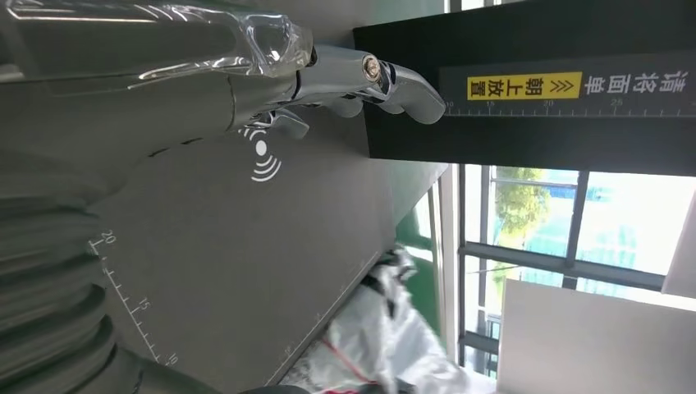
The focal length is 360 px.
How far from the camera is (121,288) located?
194mm

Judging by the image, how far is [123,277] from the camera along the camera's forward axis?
19.4 cm

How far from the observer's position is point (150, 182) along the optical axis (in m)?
0.206

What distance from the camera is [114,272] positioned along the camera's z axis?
7.47 inches

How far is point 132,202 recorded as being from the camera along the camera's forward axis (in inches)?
7.74
